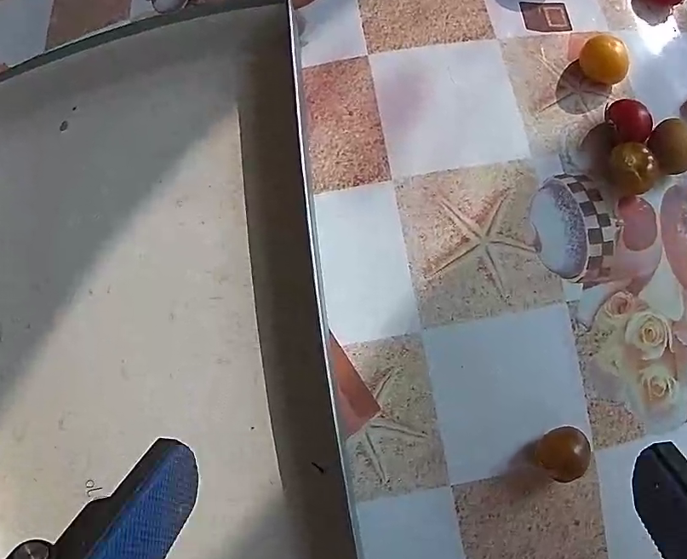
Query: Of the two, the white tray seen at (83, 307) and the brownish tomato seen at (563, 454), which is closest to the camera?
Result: brownish tomato
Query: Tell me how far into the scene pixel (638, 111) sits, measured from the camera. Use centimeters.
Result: 19.8
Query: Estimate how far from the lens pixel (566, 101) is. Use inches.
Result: 8.7
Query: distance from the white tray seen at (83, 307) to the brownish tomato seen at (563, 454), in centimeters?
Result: 21.9
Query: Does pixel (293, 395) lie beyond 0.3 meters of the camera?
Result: no
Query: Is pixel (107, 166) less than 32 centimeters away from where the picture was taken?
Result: yes
